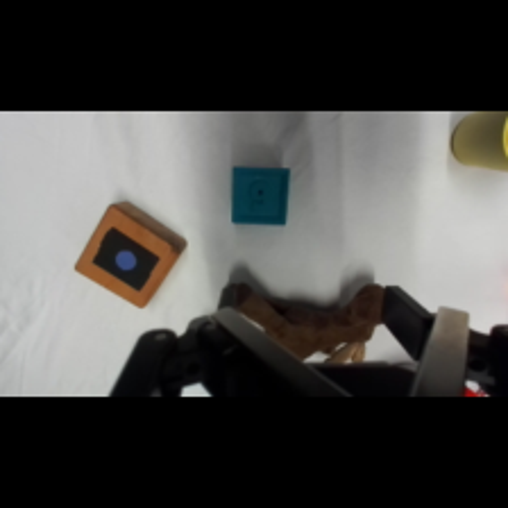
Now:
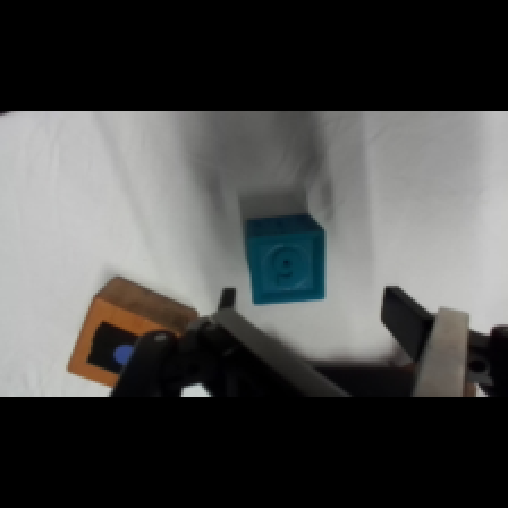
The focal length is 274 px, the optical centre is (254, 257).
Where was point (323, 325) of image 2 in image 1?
[286, 265]
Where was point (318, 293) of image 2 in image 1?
[281, 220]
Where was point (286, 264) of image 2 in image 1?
[260, 193]
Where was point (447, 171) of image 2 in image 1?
[385, 149]
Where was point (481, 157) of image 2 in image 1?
[410, 142]
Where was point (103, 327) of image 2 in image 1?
[111, 232]
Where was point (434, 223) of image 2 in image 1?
[375, 189]
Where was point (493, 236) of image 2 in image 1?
[418, 205]
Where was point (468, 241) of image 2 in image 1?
[400, 207]
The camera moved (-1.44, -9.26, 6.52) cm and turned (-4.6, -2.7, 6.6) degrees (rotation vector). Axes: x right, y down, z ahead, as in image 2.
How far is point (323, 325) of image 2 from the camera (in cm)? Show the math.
In image 1: (286, 265)
Lens distortion: small
With the camera's turn undone = (286, 265) rotated by (4.6, 2.7, -6.6) degrees = (299, 238)
Disparity in y = 238 - 325 = -87 px
Pixels from centre = 238 - 257 = -19 px
Depth = (focal length · move down - pixels from centre · move ahead) / disparity = (274 · (-9.26) - (-19) · 6.52) / (-87) = (-2537.24 - (-123.88)) / (-87) = -2413.36 / (-87) = 27.7 cm
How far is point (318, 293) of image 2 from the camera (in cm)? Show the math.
In image 1: (281, 220)
Lens distortion: small
With the camera's turn undone = (281, 220) rotated by (4.6, 2.7, -6.6) degrees = (289, 193)
Disparity in y = 193 - 293 = -100 px
Pixels from centre = 193 - 257 = -64 px
Depth = (focal length · move down - pixels from centre · move ahead) / disparity = (274 · (-9.26) - (-64) · 6.52) / (-100) = (-2537.24 - (-417.28)) / (-100) = -2119.96 / (-100) = 21.2 cm
